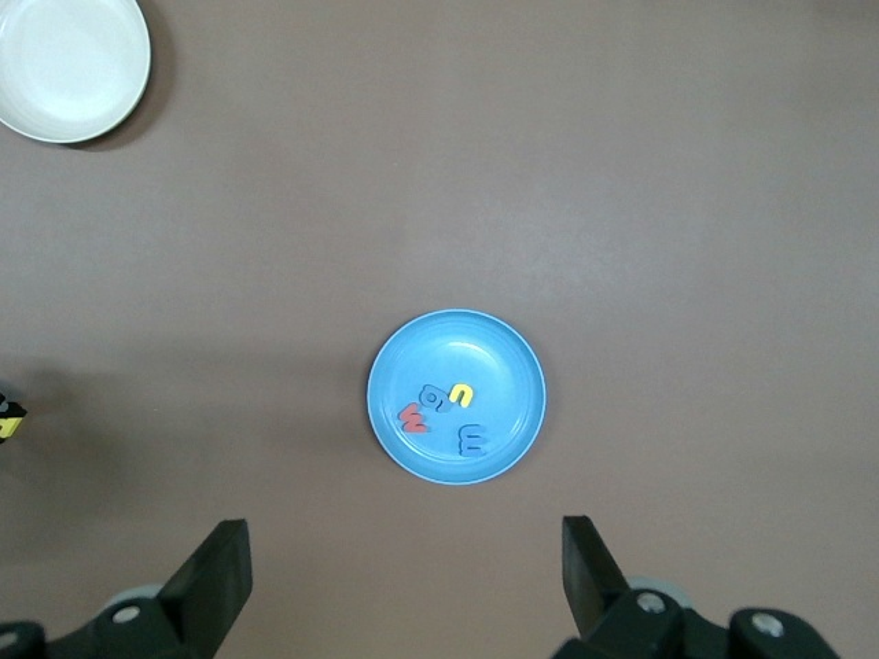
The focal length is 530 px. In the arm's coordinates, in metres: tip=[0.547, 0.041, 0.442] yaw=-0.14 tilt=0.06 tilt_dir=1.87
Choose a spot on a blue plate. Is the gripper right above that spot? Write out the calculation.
Blue plate: pixel (456, 391)
Where the gripper would land: (439, 361)
Gap right in the picture: about 0.019 m
Gap up in the picture: about -0.035 m
Picture right, in the arm's axes = (cos(yaw), sin(yaw)) = (cos(-0.14), sin(-0.14)) = (0.990, -0.140)
Picture up, in the arm's axes = (-sin(yaw), cos(yaw)) = (0.140, 0.990)
Move = gap right * picture right + gap up * picture up = 0.019 * (0.990, -0.140) + (-0.035) * (0.140, 0.990) = (0.014, -0.037) m
Target = tip + move = (0.547, 0.041) + (0.014, -0.037) = (0.561, 0.004) m
Distance to move = sqrt(0.014^2 + (-0.037)^2) = 0.040 m
Lined up (within 0.02 m)? 0.040 >= 0.02, so no
